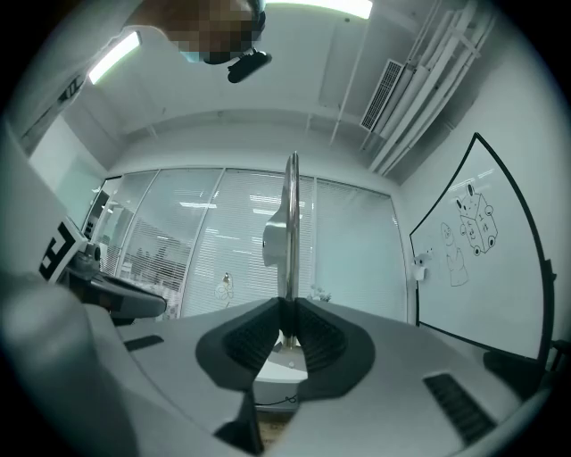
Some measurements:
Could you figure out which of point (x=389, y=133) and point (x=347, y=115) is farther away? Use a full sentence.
Between point (x=389, y=133) and point (x=347, y=115), the one lying at greater depth is point (x=347, y=115).
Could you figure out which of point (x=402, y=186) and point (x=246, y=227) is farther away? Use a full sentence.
Between point (x=402, y=186) and point (x=246, y=227), the one lying at greater depth is point (x=402, y=186).
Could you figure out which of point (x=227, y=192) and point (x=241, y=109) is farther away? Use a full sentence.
Between point (x=227, y=192) and point (x=241, y=109), the one lying at greater depth is point (x=241, y=109).
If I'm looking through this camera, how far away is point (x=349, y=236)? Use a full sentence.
The range from the camera to point (x=349, y=236) is 4.2 ft.
